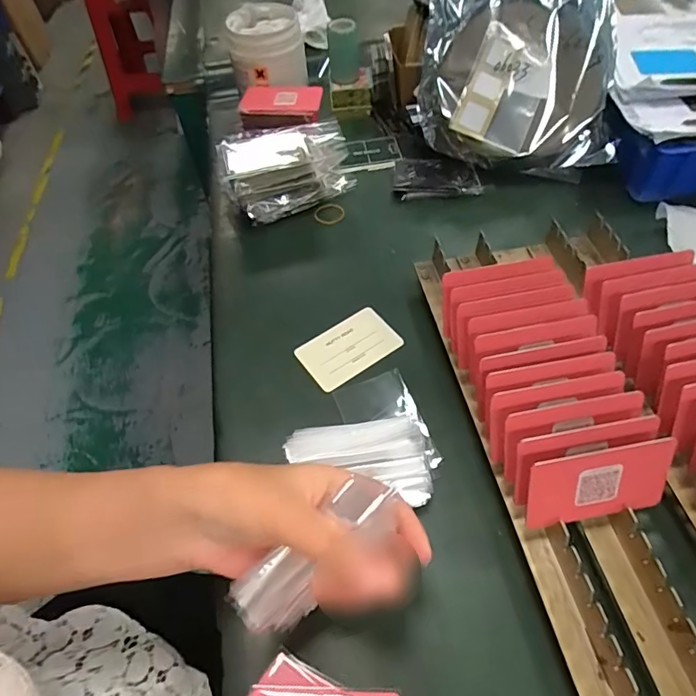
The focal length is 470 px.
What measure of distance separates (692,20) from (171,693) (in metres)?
0.879

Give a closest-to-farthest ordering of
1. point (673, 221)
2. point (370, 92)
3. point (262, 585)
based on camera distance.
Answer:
point (262, 585) < point (673, 221) < point (370, 92)

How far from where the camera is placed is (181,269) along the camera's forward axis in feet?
5.152

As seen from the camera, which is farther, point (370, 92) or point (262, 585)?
point (370, 92)

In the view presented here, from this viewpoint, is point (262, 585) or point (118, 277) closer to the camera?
point (262, 585)

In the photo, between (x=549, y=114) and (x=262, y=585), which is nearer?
(x=262, y=585)

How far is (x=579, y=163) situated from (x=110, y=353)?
1299mm

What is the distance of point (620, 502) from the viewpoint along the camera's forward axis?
0.286 meters

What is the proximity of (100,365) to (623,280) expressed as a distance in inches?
54.23

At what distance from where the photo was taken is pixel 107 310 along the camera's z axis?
1498 millimetres

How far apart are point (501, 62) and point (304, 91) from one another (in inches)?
9.26

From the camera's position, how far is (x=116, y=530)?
259 mm

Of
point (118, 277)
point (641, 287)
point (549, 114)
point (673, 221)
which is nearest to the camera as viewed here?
point (641, 287)

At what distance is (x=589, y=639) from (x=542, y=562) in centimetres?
4.4

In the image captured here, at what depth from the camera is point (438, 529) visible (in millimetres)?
328

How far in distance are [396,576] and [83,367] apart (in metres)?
1.362

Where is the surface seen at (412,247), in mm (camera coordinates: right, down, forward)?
(64, -100, 472)

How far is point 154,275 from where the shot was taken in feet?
5.160

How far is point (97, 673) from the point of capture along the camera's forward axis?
0.352m

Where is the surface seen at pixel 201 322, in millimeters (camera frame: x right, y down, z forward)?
(-448, -79, 1445)

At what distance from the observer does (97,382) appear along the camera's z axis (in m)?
1.335

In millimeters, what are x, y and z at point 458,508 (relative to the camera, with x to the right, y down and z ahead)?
(77, 112, 331)

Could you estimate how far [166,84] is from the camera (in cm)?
69.7
